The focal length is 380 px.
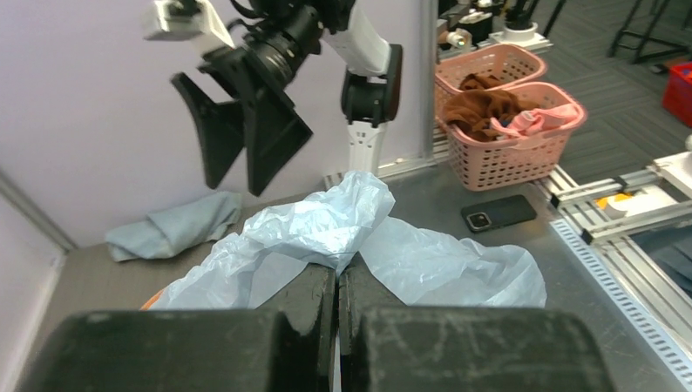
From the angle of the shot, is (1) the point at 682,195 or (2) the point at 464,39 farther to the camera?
(2) the point at 464,39

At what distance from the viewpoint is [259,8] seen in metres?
0.359

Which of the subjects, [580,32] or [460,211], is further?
[580,32]

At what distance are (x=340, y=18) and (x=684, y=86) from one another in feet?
8.866

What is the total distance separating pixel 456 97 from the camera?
91.6 centimetres

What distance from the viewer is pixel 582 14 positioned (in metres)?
3.504

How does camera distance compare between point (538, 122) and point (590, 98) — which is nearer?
point (538, 122)

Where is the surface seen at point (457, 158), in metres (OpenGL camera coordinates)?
(0.276, 0.091, -0.933)

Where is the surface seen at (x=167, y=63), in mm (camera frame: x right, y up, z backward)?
(-364, 271, -764)

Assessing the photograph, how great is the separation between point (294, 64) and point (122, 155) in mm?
689

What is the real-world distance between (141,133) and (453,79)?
86.6 cm

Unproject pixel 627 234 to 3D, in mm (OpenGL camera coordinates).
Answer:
(605, -84, -809)

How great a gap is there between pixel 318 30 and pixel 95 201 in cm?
83.4

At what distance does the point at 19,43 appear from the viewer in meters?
0.688

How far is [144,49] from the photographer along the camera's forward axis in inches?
29.21

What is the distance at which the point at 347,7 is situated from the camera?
424 millimetres

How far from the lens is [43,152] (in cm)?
83.3

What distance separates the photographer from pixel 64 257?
0.988m

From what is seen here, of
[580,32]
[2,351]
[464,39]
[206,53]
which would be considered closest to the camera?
[206,53]

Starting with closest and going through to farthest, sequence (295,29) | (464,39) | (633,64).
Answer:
(295,29)
(464,39)
(633,64)

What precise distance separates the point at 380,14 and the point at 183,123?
0.498 meters

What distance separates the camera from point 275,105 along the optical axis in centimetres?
33.5

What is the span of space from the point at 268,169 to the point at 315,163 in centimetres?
67.9
